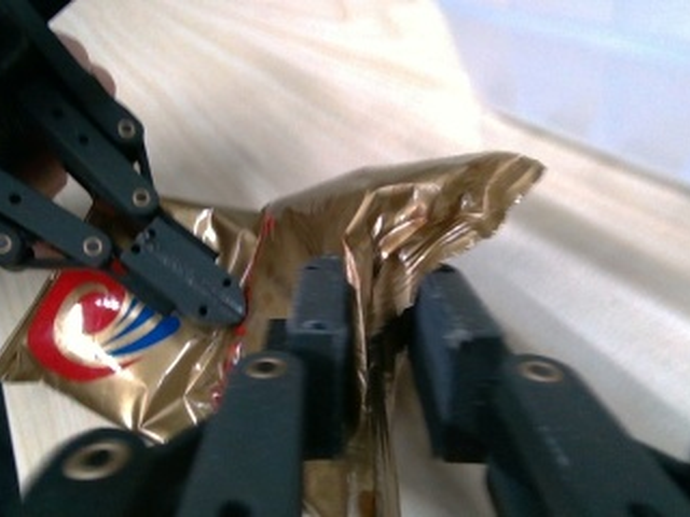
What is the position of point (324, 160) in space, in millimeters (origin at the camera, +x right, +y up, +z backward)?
(-8, 40, -191)

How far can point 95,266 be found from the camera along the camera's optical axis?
0.13 meters

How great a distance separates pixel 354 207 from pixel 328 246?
1.3 cm

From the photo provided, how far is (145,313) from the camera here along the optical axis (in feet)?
0.46

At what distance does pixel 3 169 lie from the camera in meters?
0.14

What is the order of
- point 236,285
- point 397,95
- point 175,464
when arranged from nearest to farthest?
point 175,464 → point 236,285 → point 397,95

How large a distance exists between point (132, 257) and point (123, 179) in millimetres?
23

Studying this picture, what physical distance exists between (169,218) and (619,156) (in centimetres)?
13.3

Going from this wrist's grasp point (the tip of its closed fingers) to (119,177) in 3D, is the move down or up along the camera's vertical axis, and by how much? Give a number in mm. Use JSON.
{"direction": "up", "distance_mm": 30}

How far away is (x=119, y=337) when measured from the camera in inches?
5.64

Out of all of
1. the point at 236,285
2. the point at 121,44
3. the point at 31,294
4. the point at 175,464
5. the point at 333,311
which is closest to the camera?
the point at 175,464

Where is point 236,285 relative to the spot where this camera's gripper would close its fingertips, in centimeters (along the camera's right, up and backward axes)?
(-3.6, -0.1, -2.1)

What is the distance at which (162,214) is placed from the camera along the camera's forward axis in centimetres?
13.8

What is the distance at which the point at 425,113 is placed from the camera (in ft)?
0.60

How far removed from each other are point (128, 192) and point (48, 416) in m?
0.11

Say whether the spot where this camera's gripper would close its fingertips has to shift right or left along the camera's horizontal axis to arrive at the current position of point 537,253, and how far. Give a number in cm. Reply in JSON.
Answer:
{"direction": "right", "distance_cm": 5.1}

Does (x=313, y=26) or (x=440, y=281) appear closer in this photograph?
(x=440, y=281)

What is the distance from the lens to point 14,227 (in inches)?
4.98

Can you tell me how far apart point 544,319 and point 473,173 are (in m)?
0.06

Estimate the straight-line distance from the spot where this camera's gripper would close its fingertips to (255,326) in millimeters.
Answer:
37

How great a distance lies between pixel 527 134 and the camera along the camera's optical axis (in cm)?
15.8

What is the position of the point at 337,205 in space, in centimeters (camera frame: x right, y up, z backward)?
(-0.2, 1.2, -10.2)

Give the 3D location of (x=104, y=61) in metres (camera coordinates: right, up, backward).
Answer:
(-0.178, 0.146, -0.339)

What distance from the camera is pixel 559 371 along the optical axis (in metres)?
0.07

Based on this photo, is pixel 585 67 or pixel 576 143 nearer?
pixel 585 67

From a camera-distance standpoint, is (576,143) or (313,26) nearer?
(576,143)

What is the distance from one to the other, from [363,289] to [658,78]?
7.6cm
